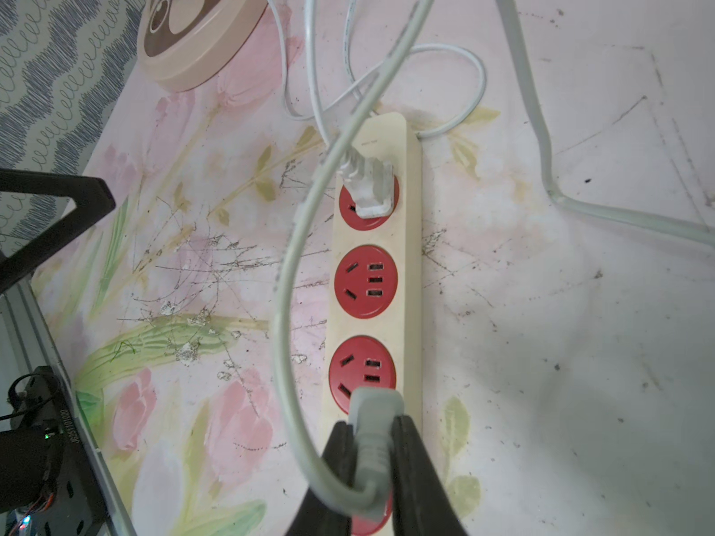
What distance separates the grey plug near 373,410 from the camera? around 9.7 centimetres
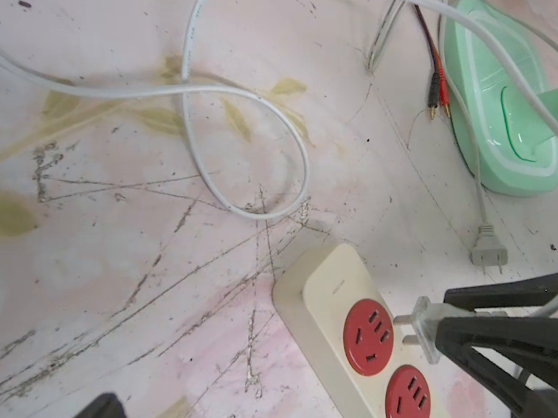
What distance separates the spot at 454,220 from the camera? around 34.5 centimetres
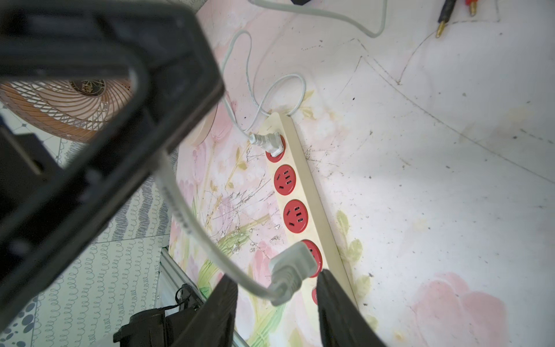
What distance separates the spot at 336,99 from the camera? around 24.4 centimetres
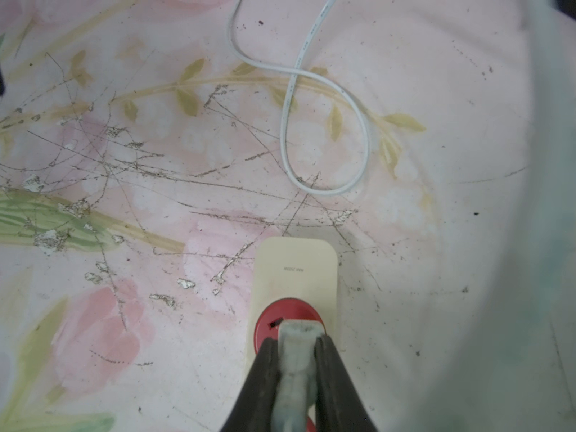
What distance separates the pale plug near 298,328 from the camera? around 9.9 centimetres
